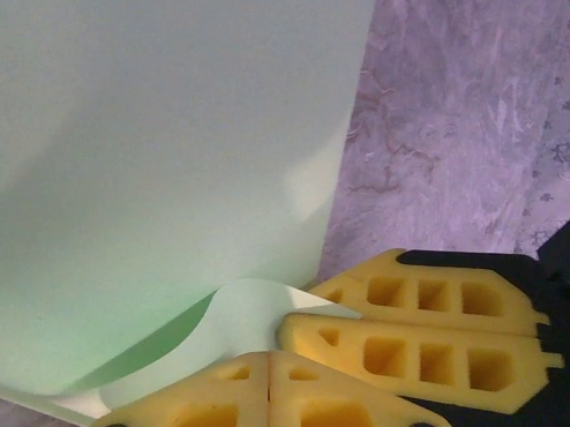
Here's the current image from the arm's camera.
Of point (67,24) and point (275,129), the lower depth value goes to point (67,24).
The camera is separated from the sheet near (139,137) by 7.8cm.
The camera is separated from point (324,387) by 7.4cm.
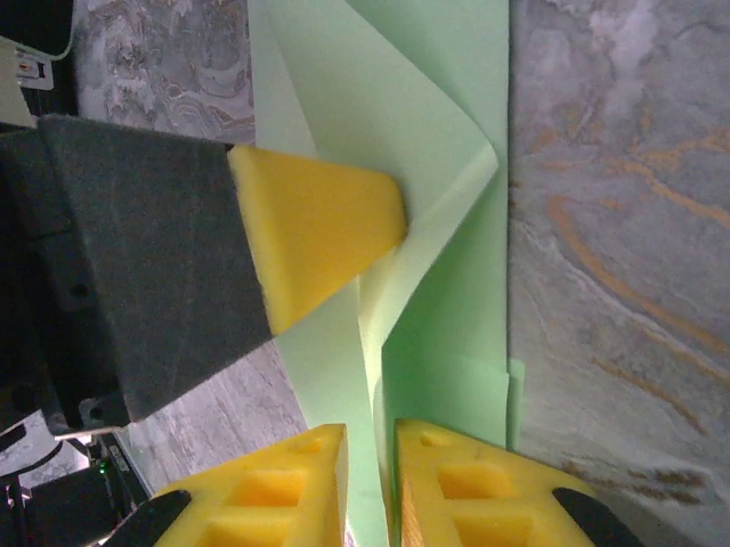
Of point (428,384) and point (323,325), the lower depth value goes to point (428,384).
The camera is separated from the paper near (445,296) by 9.9cm.
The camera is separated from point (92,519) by 36.3cm.
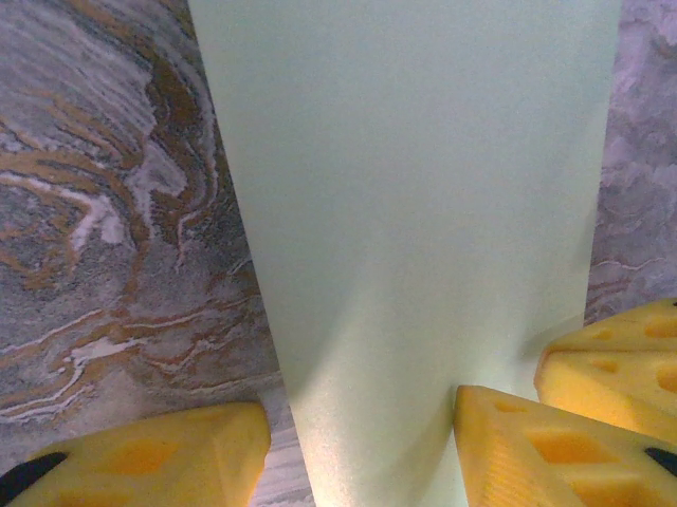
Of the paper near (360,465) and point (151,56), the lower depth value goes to point (151,56).
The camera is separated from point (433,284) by 9.1cm.
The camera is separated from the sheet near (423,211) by 8.4cm.
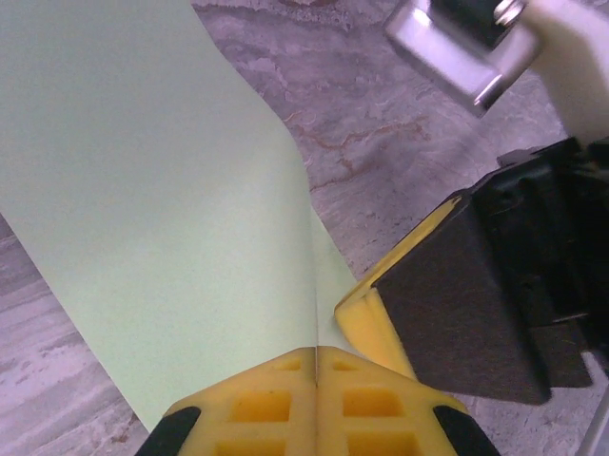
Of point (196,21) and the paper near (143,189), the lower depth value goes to the paper near (143,189).
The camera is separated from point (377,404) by 7.1cm.
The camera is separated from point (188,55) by 15.3cm.
